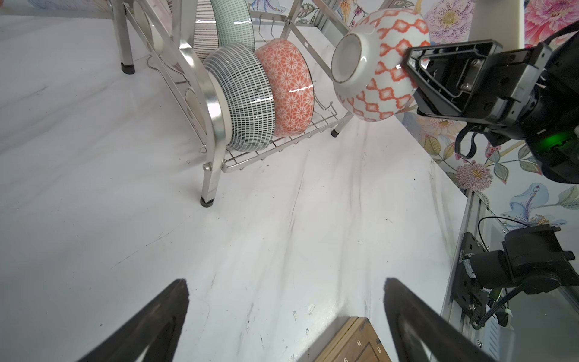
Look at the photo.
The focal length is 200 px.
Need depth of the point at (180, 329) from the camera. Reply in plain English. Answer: The point at (180, 329) sits about 88 millimetres away.
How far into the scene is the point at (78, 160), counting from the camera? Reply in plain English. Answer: Estimated at 225 millimetres.
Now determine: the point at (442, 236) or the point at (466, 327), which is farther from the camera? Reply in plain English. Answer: I'd go with the point at (442, 236).
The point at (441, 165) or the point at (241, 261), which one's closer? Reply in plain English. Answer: The point at (241, 261) is closest.
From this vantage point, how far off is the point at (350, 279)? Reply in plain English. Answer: I'd say 303 millimetres.
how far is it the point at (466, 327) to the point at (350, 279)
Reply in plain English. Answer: They're about 258 millimetres apart.
